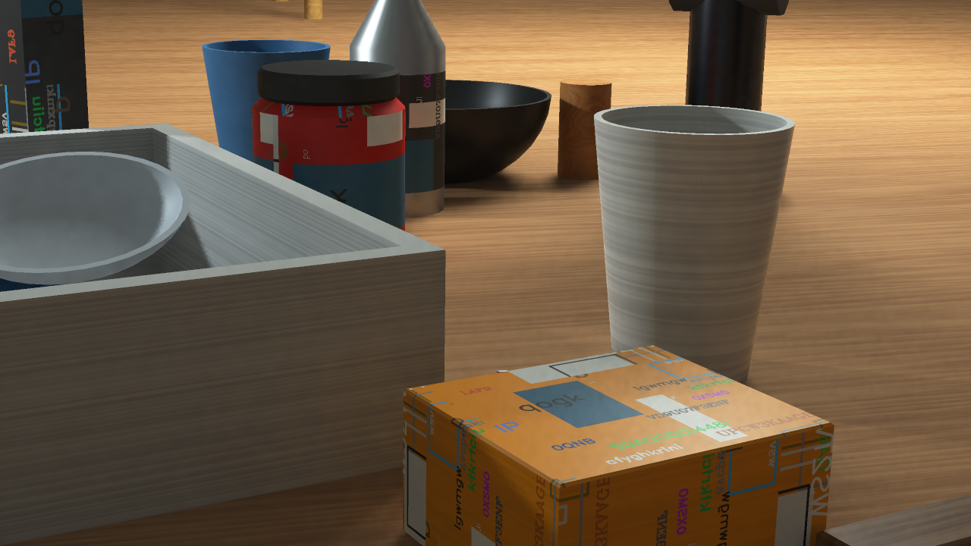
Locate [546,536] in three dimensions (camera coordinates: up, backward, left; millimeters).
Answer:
(-68, -373, -16)

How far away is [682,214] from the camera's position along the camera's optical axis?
0.549 meters

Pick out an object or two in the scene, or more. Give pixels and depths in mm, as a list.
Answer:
- bowl (84, 215): 565 mm
- cylinder (580, 126): 995 mm

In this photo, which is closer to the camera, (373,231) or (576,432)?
(576,432)

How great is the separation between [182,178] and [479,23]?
155.3 centimetres

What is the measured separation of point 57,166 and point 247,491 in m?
0.182

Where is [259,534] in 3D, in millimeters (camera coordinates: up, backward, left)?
(-80, -443, 69)

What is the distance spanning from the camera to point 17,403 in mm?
425

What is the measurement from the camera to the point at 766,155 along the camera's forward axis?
54.8 cm

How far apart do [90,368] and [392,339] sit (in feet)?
0.330

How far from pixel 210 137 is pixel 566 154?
1.021 feet

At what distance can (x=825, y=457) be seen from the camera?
414mm

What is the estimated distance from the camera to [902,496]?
480 millimetres

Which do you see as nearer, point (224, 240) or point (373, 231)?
point (373, 231)

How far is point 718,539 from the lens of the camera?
399mm

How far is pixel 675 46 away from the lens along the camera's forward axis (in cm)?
191.4

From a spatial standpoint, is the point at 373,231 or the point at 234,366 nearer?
the point at 234,366

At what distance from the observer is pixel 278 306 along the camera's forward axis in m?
0.460
